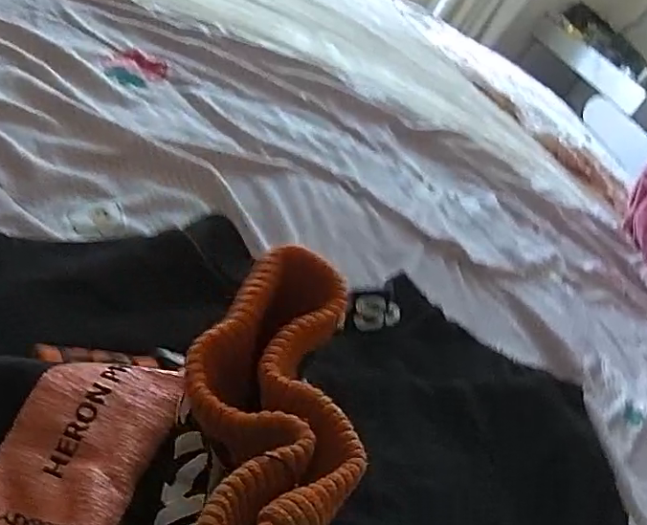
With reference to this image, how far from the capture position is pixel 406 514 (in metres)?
0.23

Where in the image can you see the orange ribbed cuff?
(271, 408)

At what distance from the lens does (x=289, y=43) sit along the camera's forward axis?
2.310 feet

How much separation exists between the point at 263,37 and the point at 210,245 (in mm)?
450

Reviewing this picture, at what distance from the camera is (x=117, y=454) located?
161 mm

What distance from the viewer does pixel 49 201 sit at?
283mm

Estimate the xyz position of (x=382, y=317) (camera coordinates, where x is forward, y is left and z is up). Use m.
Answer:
(0.336, -0.034, -0.031)

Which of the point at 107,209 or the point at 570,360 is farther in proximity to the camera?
the point at 570,360

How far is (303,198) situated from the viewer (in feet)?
1.38

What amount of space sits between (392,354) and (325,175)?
182 millimetres

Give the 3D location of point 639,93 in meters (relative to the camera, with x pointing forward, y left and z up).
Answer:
(2.302, -1.421, 0.796)

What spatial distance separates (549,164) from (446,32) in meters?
0.77

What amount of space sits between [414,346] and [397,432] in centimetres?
7.7

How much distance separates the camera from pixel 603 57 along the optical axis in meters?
2.57

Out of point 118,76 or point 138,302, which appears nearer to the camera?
point 138,302

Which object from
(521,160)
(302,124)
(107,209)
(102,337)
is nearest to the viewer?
(102,337)

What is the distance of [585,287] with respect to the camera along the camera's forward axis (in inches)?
23.23

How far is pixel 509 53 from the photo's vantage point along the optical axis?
3.04 metres
